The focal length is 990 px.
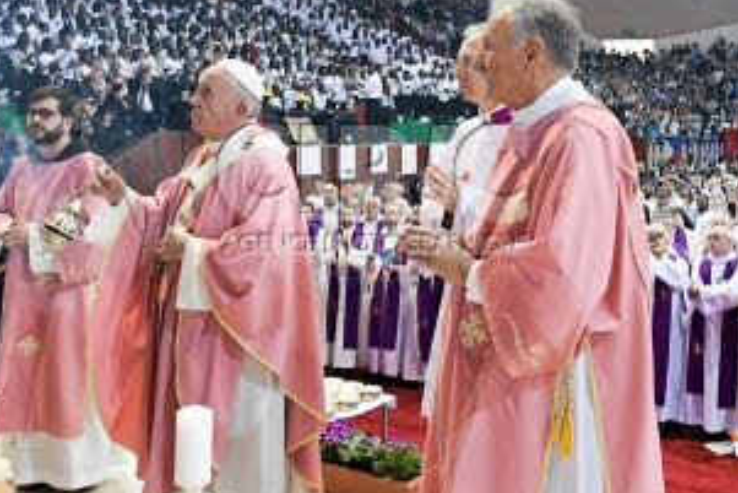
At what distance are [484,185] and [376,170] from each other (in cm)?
1150

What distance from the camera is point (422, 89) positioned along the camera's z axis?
70.6ft

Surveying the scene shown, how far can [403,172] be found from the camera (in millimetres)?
15231

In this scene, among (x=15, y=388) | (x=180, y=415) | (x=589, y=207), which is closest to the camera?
(x=180, y=415)

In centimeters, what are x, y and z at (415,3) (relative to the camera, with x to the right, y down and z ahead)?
(131, -682, 2744)

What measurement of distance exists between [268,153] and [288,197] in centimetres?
19

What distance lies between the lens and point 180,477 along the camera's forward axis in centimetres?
156

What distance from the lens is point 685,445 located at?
759 cm

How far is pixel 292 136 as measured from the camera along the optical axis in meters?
13.1

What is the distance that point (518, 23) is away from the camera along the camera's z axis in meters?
2.89

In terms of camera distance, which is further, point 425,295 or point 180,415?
point 425,295

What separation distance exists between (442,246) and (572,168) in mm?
449

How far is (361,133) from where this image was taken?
1516cm

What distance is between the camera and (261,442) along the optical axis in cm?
377

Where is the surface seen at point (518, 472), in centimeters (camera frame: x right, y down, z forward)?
(42, 62, 280)

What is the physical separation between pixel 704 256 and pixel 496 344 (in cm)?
577

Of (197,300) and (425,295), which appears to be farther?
(425,295)

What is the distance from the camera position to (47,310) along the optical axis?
17.6ft

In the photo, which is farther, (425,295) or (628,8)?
(628,8)

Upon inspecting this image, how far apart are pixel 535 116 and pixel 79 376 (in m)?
3.32

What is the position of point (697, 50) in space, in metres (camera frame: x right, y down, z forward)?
(9.23, -5.53, 27.54)

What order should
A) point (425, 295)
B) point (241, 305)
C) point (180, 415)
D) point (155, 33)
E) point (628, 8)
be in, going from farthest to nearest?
point (628, 8) > point (155, 33) > point (425, 295) > point (241, 305) > point (180, 415)

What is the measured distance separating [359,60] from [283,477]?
17614 mm
